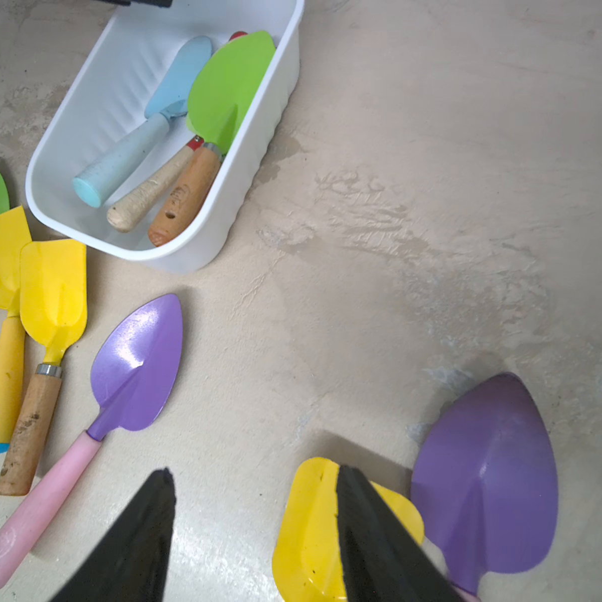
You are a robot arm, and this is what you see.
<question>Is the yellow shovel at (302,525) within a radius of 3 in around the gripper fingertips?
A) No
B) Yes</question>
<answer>A</answer>
